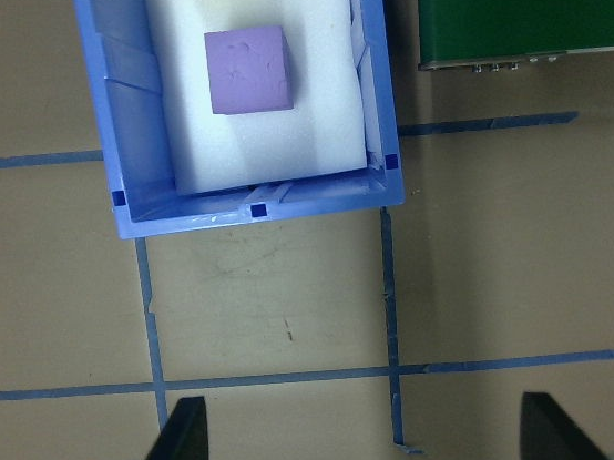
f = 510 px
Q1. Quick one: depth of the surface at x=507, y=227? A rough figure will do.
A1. Its depth is about 0.50 m.

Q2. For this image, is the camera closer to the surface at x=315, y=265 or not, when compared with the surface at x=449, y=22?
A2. no

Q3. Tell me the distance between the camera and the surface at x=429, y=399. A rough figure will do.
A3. That's 0.54 m.

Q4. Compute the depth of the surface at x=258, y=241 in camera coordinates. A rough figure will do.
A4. About 0.51 m from the camera.

